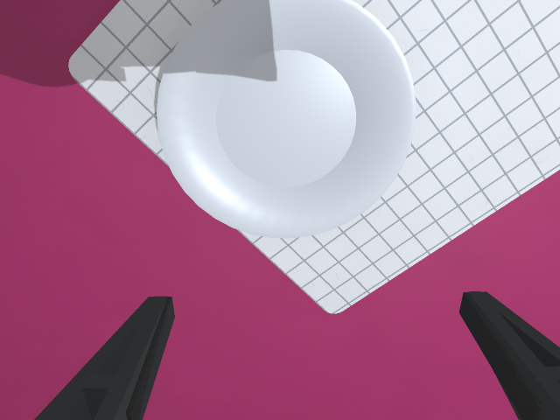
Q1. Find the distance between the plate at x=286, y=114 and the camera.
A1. 285 mm

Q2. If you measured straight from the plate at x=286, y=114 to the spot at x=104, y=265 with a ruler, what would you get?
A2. 193 mm

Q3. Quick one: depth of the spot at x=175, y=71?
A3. 260 mm

